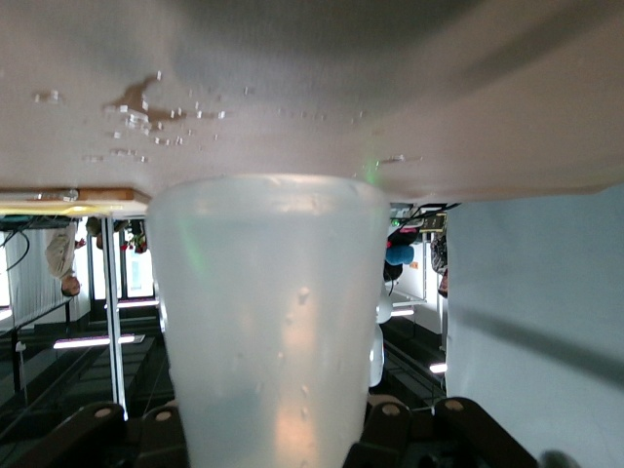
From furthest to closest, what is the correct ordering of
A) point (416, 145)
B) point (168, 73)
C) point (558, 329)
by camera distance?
point (558, 329), point (416, 145), point (168, 73)

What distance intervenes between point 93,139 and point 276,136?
0.103 meters

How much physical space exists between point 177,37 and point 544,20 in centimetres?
9.5

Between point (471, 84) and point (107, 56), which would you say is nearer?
point (107, 56)

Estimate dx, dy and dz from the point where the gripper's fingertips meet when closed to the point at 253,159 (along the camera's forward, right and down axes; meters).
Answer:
(0.127, -0.036, -0.118)

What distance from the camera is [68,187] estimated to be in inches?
17.96

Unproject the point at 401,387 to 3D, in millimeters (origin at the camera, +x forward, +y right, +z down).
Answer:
(135, 31, 55)

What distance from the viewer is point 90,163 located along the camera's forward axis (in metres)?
0.285

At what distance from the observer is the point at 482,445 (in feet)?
0.314

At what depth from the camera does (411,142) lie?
244 millimetres

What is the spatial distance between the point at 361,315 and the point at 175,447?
0.063 meters

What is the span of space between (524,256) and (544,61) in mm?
1770

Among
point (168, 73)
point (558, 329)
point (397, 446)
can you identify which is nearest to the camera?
point (397, 446)

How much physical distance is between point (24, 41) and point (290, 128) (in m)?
0.117

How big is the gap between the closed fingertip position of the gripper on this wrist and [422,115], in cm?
13.4

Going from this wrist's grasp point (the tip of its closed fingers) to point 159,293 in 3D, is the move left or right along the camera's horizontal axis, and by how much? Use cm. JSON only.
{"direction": "left", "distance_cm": 3.7}

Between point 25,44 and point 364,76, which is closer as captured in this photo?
point 25,44

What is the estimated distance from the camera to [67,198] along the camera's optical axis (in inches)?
18.14

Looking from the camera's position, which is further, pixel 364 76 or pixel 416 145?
pixel 416 145

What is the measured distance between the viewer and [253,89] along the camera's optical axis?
0.137 meters

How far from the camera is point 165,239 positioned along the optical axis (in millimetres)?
111

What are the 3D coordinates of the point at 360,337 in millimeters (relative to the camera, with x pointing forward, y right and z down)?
(117, 14, 32)

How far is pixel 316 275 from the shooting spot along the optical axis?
0.106 metres

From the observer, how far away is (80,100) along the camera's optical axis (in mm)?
145

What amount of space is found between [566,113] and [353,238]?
0.147 metres

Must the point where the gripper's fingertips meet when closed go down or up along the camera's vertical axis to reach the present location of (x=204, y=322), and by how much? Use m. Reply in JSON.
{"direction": "up", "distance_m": 0.035}

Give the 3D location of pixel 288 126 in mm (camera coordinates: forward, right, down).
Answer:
(193, -13, -56)
